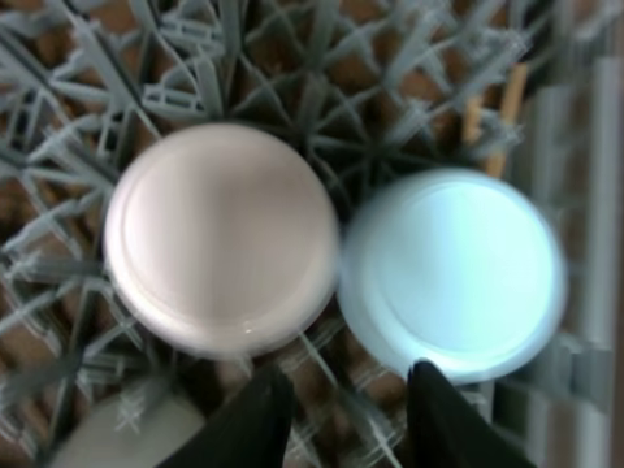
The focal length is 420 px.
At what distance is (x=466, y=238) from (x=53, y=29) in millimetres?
280

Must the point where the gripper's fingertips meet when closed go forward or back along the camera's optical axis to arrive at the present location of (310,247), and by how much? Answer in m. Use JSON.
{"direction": "forward", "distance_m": 0.094}

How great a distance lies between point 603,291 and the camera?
204mm

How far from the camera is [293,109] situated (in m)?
0.283

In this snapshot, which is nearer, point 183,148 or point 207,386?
point 183,148

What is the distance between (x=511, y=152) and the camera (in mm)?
294

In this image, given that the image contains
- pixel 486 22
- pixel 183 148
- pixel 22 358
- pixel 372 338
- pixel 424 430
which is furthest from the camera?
pixel 486 22

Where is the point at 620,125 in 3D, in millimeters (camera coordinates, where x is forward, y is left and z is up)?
(330, -257, 90)

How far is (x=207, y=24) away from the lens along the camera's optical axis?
283mm

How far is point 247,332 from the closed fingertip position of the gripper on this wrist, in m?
0.096

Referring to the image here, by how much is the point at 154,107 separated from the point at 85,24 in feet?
0.225

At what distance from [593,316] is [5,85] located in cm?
35.4

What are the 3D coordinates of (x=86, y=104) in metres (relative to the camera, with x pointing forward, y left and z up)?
(0.272, 0.140, 0.080)

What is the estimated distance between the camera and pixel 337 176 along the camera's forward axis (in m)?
0.280

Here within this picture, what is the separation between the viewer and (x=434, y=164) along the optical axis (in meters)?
0.290

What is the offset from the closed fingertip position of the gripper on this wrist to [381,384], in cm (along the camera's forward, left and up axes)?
(17.8, -4.0, -6.4)

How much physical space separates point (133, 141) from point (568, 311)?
274 mm

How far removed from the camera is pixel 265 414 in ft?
0.270

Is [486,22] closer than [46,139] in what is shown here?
No

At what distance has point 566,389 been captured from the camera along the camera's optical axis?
210 mm

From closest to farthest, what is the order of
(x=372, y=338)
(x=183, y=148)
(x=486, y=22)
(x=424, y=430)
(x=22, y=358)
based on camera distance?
1. (x=424, y=430)
2. (x=183, y=148)
3. (x=372, y=338)
4. (x=22, y=358)
5. (x=486, y=22)

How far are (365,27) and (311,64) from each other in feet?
0.165

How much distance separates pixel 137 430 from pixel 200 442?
161 mm

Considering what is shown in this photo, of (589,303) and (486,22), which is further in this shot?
(486,22)

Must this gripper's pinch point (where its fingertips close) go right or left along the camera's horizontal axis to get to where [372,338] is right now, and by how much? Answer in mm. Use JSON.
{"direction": "right", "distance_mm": 24}

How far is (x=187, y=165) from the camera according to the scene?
0.614 ft

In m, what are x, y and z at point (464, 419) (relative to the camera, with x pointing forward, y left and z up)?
(0.065, -0.024, -0.029)
